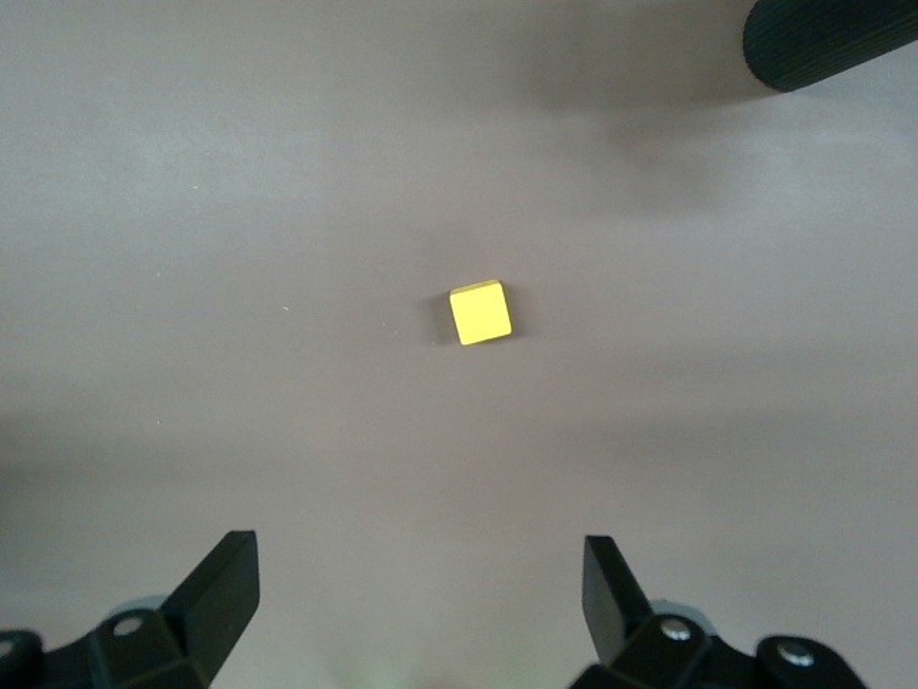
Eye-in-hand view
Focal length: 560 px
Prompt: what is distance of the yellow block to the camera
Reply in plain English.
Response: Looks like 51.8 centimeters.

Prompt: Looking at the image, does the yellow block sit to the right of the end effector? (Y/N)
Response: Y.

